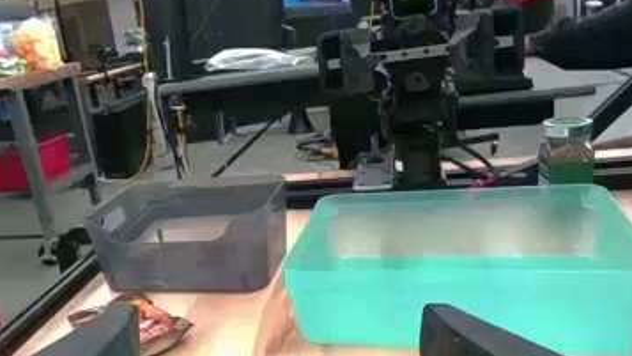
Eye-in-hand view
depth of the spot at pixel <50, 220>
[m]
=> 3.012 m
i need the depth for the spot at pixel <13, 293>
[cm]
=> 262.0 cm
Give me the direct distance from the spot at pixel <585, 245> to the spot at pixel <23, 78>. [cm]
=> 283.4 cm
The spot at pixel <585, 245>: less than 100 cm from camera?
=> yes
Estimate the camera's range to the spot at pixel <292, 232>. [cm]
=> 69.5 cm
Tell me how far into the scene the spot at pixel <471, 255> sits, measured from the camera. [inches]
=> 23.2 in
